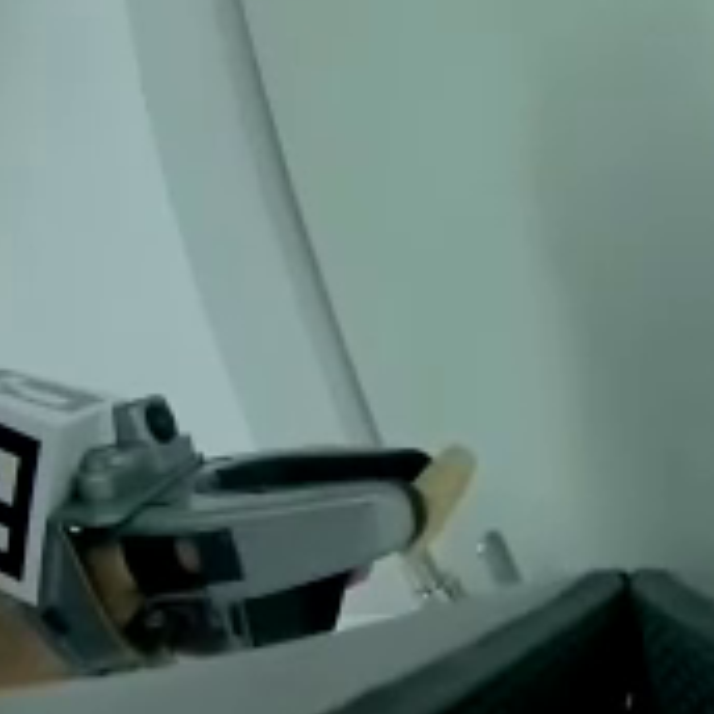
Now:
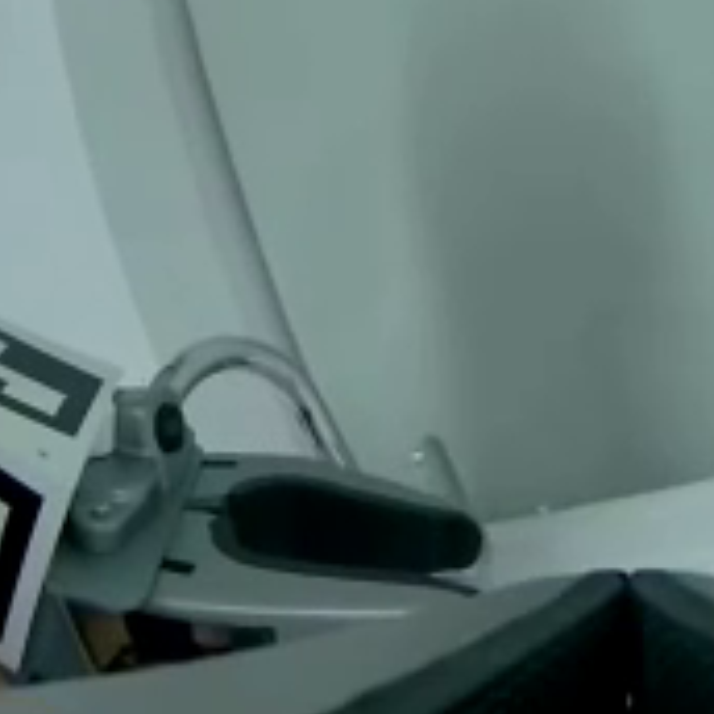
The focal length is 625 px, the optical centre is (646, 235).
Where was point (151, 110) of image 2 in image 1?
[234, 182]
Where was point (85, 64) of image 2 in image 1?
[172, 143]
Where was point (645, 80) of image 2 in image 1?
[680, 170]
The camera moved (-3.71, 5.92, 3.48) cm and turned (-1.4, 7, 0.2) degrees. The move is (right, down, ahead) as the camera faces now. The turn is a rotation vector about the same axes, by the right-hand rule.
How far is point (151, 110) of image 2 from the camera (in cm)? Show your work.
Match in image 1: (234, 182)
Lens distortion: too large to triangulate
Estimated depth: about 57.4 cm
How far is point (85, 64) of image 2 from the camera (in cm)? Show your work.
Match in image 1: (172, 143)
Lens distortion: too large to triangulate
Estimated depth: about 50.5 cm
